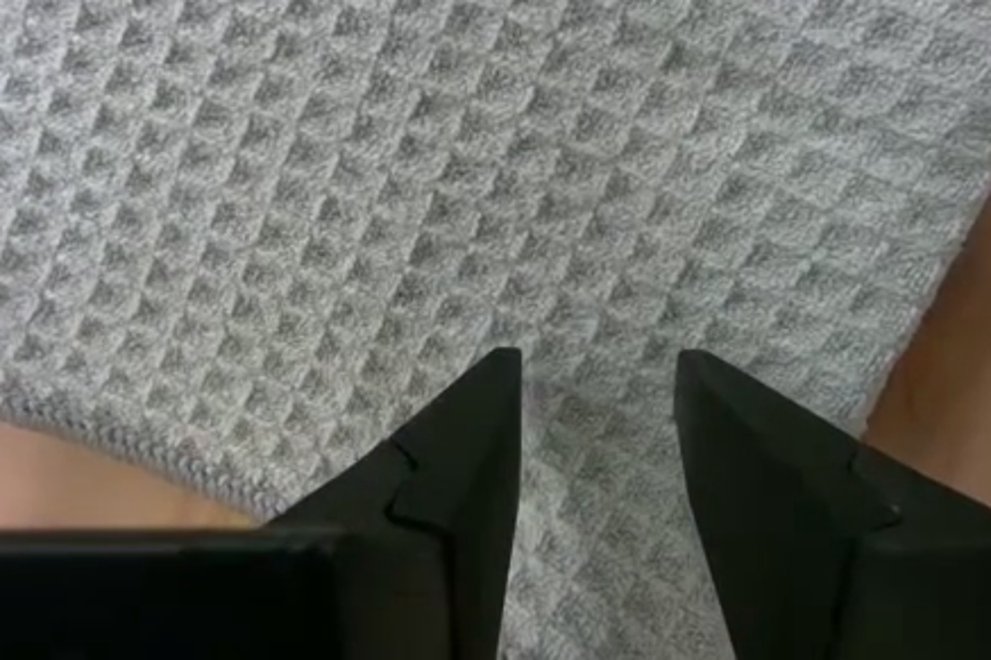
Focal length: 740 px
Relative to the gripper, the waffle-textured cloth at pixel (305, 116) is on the left.
